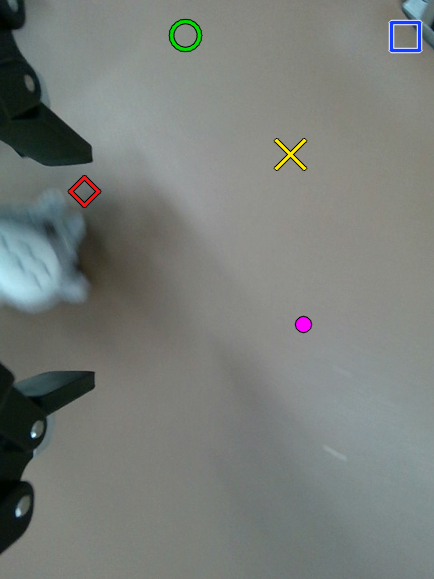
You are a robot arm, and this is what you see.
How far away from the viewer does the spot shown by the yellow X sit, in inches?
approximately 12.9 inches
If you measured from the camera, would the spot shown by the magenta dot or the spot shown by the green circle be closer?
the spot shown by the magenta dot
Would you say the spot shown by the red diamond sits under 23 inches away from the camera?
yes
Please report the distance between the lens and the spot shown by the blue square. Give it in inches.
approximately 12.8 inches
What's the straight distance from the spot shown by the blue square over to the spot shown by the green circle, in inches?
approximately 8.4 inches
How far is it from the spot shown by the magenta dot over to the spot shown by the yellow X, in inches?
approximately 6.2 inches
